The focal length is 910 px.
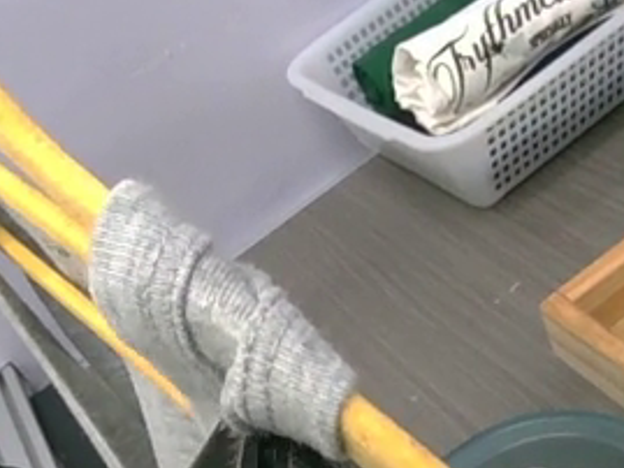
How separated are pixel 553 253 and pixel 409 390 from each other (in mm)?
158

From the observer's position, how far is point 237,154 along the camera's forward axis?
900 mm

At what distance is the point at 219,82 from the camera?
0.861 meters

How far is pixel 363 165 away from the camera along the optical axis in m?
0.888

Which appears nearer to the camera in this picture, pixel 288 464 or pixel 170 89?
pixel 288 464

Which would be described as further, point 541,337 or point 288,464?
point 541,337

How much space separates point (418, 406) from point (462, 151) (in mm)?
196

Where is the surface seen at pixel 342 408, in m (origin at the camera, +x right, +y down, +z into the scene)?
(0.004, 0.021, 0.107)

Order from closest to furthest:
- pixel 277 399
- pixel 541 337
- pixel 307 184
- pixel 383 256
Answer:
pixel 277 399
pixel 541 337
pixel 383 256
pixel 307 184

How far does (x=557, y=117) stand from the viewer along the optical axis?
0.740 metres

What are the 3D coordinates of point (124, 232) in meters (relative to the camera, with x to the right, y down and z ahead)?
(-0.025, 0.000, 0.119)

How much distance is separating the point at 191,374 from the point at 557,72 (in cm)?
62.2

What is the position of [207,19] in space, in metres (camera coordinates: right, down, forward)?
(-0.093, -0.189, 0.831)

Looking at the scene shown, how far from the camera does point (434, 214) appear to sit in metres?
0.792

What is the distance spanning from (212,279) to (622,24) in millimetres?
661

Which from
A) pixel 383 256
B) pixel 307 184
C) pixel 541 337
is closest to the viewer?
pixel 541 337

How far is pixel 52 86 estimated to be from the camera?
0.785 meters

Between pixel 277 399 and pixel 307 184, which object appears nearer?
pixel 277 399

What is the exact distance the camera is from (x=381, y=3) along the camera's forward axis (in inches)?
35.01

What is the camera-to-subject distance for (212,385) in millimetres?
125

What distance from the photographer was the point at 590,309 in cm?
60.5

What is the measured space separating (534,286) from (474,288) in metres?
0.047

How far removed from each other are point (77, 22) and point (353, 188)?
0.939 feet
